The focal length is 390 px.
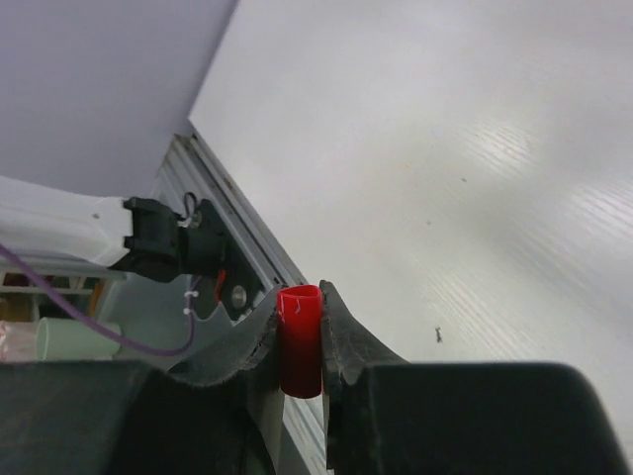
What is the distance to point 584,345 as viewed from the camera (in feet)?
0.78

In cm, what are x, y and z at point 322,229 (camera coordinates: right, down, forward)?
(0.5, -1.2, 40.9)

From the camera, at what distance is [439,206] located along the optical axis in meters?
0.32

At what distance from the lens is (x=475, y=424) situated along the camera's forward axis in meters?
0.03

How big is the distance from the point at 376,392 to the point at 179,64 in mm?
720

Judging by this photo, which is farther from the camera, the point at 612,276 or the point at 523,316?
the point at 523,316

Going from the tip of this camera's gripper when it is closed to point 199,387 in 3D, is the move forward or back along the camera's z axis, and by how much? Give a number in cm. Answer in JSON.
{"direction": "back", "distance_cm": 10.6}

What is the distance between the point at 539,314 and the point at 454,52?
221mm

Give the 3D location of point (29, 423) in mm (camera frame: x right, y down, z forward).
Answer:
(-23, 15, 31)

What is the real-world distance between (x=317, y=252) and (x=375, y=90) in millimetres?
172

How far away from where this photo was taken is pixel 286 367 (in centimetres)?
11.2

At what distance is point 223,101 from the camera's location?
1.954ft

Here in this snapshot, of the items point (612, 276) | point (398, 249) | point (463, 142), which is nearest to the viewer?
point (612, 276)

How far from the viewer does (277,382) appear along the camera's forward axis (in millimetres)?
102

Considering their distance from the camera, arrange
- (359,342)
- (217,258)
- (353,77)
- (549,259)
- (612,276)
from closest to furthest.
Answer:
(359,342) → (612,276) → (549,259) → (353,77) → (217,258)

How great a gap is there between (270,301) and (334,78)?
36.7 centimetres

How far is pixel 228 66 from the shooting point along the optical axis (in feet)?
1.96

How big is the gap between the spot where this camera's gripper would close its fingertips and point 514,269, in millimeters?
187

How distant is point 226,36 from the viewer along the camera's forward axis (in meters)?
0.62

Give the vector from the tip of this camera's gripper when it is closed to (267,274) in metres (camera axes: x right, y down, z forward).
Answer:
(-0.055, 0.021, 0.314)

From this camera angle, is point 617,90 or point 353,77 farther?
point 353,77

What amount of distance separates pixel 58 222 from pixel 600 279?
44.9cm

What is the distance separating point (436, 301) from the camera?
0.31 meters

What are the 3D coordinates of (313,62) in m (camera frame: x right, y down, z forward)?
(-0.006, -0.209, 0.457)

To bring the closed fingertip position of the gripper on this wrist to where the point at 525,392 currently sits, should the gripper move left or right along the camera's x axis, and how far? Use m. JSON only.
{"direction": "right", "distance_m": 0.022}

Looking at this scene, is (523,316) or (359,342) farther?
(523,316)

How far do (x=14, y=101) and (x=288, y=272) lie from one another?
486mm
